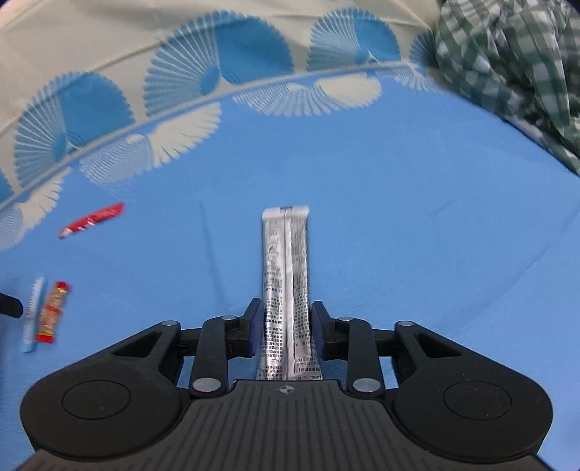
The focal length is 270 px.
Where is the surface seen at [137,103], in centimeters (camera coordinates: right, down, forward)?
(-25.1, -23.3, 35.8)

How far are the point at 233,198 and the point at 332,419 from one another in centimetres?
22.8

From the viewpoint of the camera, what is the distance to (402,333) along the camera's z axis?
0.271 feet

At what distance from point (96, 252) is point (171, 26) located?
369 mm

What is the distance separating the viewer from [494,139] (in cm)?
28.9

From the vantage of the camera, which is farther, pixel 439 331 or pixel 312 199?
pixel 312 199

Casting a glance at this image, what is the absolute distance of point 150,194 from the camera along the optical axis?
0.28 meters

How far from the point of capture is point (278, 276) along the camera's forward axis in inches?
6.18

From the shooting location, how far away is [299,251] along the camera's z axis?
17.8cm

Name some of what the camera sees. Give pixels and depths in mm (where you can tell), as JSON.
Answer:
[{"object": "green checked fabric", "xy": [508, 61]}, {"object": "blue stick", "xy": [32, 315]}, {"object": "red stick", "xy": [92, 218], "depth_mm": 260}, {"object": "silver stick", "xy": [286, 265], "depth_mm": 166}]

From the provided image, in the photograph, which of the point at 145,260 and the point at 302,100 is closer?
the point at 145,260

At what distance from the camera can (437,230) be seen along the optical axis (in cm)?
19.7

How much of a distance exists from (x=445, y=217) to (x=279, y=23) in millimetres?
414

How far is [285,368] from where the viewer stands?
4.54 inches

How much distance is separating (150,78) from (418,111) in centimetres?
43.3

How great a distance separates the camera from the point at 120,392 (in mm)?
47

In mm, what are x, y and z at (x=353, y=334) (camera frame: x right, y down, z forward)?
(22, 30, 84)

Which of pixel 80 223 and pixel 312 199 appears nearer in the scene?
pixel 312 199
